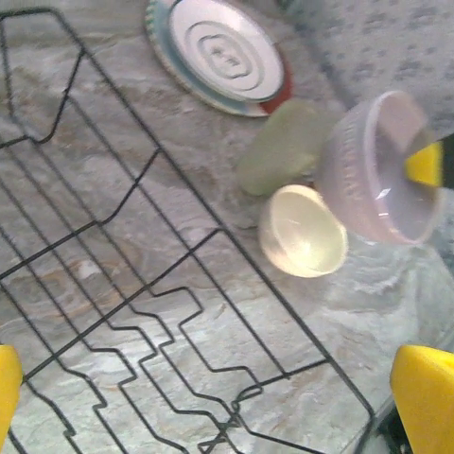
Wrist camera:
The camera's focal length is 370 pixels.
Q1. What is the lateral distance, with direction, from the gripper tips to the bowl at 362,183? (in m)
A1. right 0.103

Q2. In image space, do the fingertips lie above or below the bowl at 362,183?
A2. below

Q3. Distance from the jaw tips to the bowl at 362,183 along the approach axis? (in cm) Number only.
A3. 16.4

